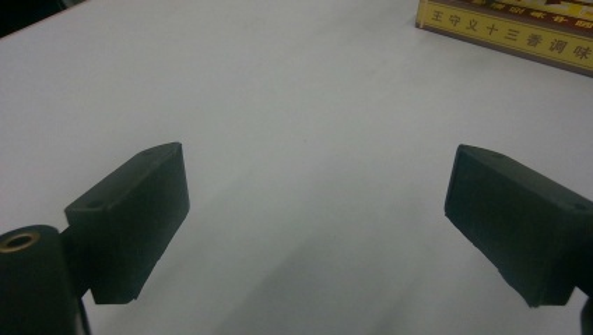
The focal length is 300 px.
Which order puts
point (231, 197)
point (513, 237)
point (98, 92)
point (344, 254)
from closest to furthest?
point (513, 237)
point (344, 254)
point (231, 197)
point (98, 92)

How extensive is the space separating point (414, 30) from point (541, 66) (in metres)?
0.085

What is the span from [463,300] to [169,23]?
307mm

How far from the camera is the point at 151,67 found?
0.236 m

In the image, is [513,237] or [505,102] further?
[505,102]

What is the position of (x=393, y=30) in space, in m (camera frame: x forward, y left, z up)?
(0.228, -0.073, 0.104)

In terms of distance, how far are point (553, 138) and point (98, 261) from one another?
19.3 cm

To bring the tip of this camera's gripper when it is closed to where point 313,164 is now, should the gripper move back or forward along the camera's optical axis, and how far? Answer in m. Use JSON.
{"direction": "forward", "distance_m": 0.046}

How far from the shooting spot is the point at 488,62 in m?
0.192

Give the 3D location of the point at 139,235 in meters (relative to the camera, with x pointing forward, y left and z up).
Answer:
(0.072, 0.038, -0.016)

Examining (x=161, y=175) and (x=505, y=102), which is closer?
(x=161, y=175)

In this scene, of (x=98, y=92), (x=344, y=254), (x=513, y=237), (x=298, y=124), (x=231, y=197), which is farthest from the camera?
(x=98, y=92)

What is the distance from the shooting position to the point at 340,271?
12.2 cm

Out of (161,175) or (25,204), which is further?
(25,204)

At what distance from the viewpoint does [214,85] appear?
8.33 inches

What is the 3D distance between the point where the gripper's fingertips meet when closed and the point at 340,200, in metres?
0.035

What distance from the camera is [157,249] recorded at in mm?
80

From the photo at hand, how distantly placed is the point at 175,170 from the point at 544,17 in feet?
0.709

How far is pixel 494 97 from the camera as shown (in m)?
0.172

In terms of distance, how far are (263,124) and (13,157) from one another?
0.160 metres

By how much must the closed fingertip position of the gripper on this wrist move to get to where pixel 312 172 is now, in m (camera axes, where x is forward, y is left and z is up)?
(0.043, 0.002, 0.000)

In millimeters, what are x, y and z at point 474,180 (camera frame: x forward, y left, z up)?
(80, -47, -3)

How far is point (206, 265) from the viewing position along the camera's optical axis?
13.0 cm

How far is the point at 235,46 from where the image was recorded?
241 millimetres

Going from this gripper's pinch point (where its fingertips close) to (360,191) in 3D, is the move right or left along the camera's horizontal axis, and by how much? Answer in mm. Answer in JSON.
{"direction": "right", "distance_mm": 20}

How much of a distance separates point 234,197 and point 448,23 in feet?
0.619

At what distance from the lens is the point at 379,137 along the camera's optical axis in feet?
0.537
